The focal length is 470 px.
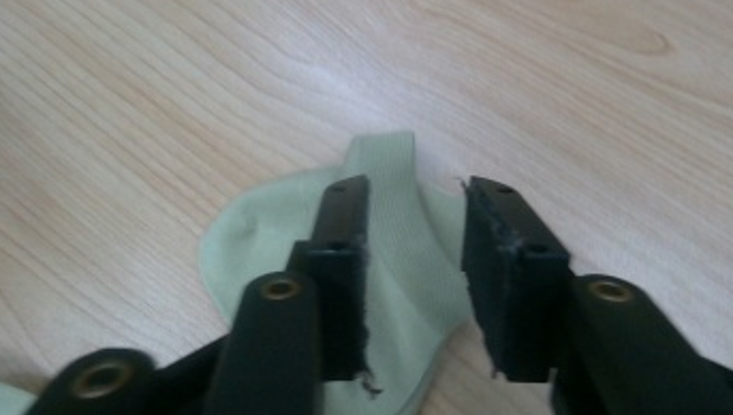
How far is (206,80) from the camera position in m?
0.18

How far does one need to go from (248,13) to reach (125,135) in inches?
2.77

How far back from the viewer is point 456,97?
179mm

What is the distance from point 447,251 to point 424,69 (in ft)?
0.24

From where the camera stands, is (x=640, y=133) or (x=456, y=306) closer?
(x=456, y=306)

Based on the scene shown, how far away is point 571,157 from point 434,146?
51 millimetres

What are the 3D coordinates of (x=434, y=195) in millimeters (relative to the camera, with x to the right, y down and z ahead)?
(25, -4, 166)

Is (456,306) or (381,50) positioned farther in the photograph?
(381,50)

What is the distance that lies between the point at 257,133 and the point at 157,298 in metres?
0.07

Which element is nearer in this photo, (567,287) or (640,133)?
(567,287)

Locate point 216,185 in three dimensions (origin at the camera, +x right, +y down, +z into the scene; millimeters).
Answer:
(-55, -8, 171)

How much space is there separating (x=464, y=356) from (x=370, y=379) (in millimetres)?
34

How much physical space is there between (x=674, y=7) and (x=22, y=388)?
0.28 metres

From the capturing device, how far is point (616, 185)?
0.17m

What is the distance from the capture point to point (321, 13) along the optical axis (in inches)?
7.54

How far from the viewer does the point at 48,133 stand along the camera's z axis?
179 millimetres

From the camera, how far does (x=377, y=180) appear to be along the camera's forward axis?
16.2 centimetres

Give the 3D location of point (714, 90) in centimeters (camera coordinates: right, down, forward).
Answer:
(13.7, -4.6, 17.8)

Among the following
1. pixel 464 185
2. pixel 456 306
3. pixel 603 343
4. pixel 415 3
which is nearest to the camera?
pixel 603 343

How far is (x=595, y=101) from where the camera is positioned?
17.8 centimetres

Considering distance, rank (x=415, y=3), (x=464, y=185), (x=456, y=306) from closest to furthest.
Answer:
(x=456, y=306) < (x=464, y=185) < (x=415, y=3)

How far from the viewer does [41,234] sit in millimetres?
168

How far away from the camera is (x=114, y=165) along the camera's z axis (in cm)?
17.5
